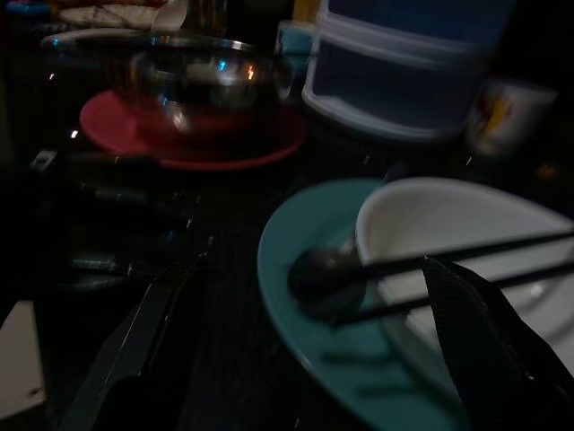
larger camera distance the red plate near (193,143) or the surface at (290,340) ... The red plate near (193,143)
true distance the red plate near (193,143) to the surface at (411,372) ... 230 mm
measured depth of the surface at (246,111) ... 294 mm
estimated depth of the surface at (411,372) ... 164 mm
measured distance the surface at (246,111) to the surface at (491,228) ... 197 mm
